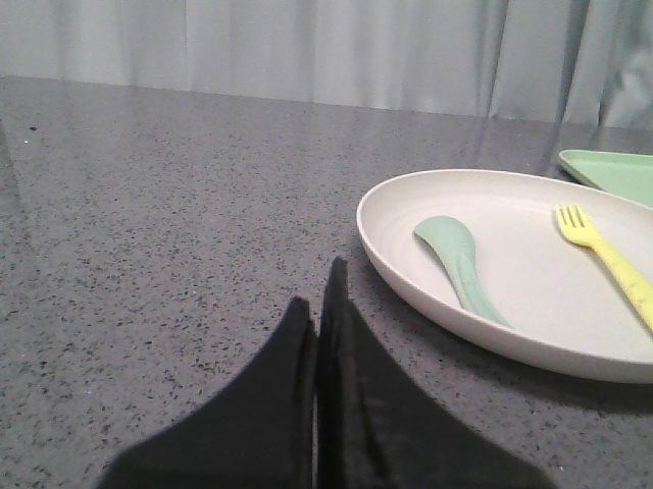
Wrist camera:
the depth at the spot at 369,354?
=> 9.2 cm
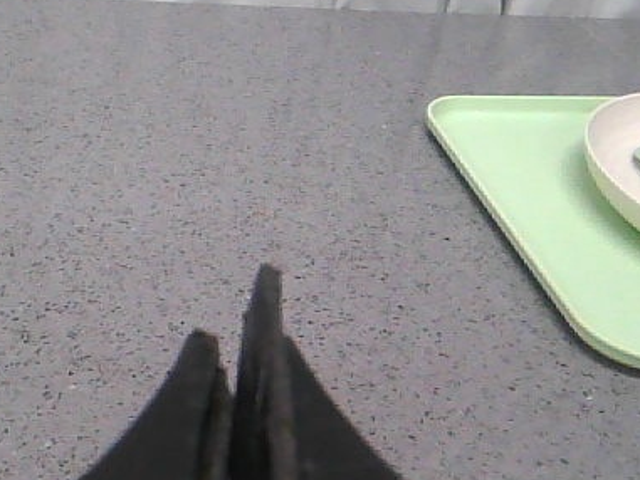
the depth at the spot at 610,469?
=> 34.1 cm
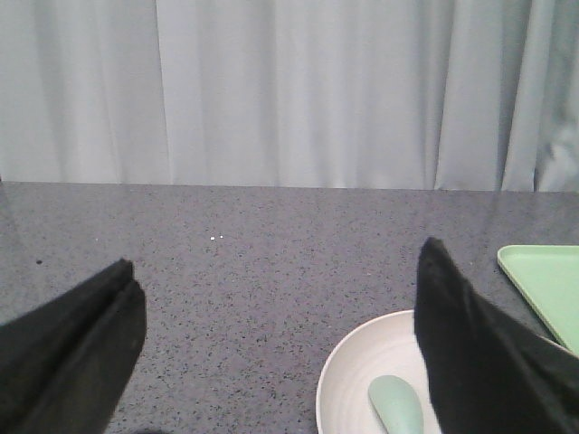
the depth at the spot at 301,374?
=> 37.1 cm
